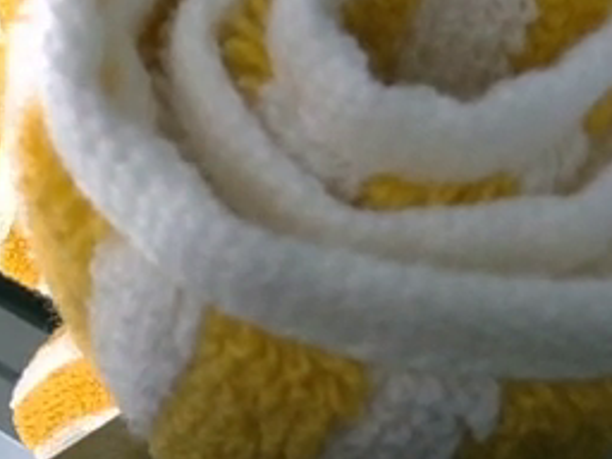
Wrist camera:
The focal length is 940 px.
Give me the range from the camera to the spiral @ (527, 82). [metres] 0.068 metres
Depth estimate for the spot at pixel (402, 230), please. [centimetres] 6.5 centimetres
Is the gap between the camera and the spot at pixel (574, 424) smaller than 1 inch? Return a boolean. false
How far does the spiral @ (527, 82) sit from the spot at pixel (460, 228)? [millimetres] 12 millimetres
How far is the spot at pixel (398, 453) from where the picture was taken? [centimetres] 6.6 centimetres
